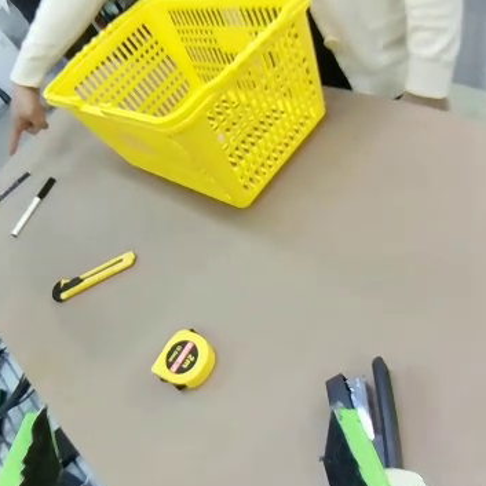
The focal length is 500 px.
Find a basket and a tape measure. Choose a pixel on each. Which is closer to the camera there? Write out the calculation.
Basket: pixel (189, 109), depth ≈ 46.7 cm
Tape measure: pixel (186, 362), depth ≈ 51.5 cm
Depths: 46.7 < 51.5
Answer: basket
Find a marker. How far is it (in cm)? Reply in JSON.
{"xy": [51, 181], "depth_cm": 93.0}
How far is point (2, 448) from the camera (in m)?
0.816
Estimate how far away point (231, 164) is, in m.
0.560
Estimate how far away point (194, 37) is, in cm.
73.6
